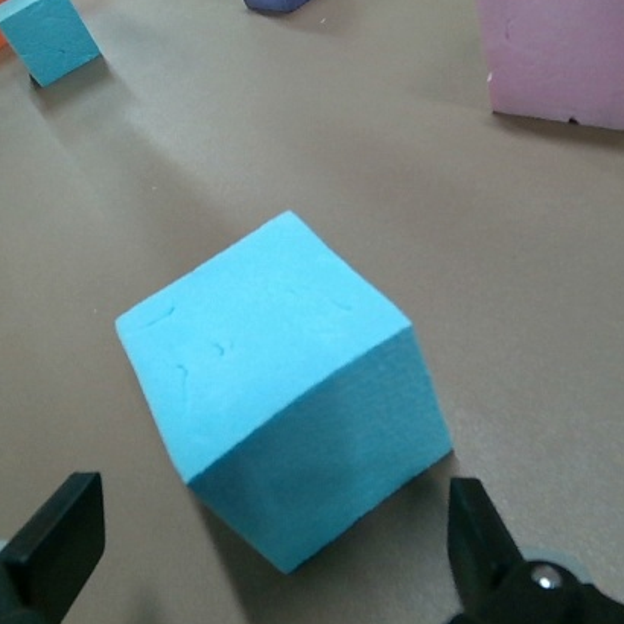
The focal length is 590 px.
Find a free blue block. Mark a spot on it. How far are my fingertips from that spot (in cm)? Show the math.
Where the fingertips would meet: at (281, 489), depth ~ 16.4 cm
Free blue block: at (40, 22), depth ~ 50.2 cm
Ahead = object depth - fingertip depth = 50.2 - 16.4 = 33.8 cm
Right of the fingertips ~ -23.0 cm
Down from the fingertips ~ -27.7 cm
Distance = sqrt(ahead**2 + right**2 + down**2) = sqrt(33.8**2 + (-23.0)**2 + (-27.7)**2) = 49.4 cm
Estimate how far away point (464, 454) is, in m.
0.174
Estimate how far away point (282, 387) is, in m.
0.132
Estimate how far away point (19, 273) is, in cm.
32.0
